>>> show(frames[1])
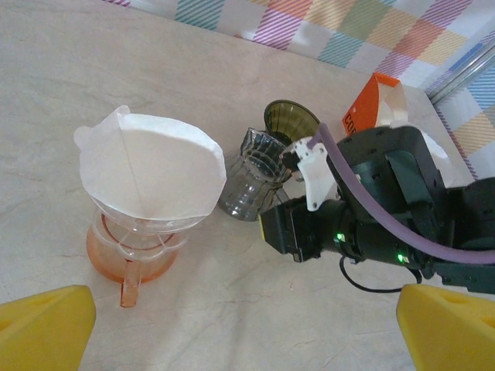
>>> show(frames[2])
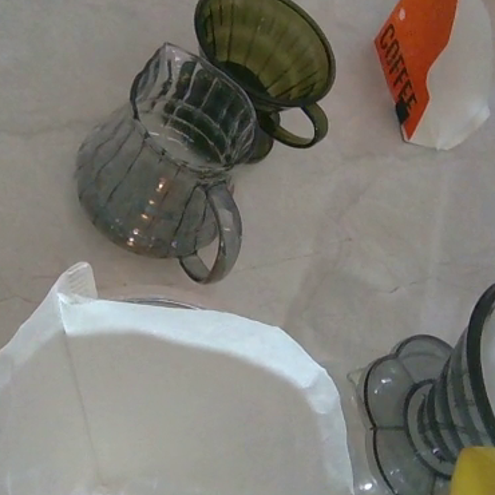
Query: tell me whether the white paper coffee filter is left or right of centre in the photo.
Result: left
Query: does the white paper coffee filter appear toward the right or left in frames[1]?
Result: left
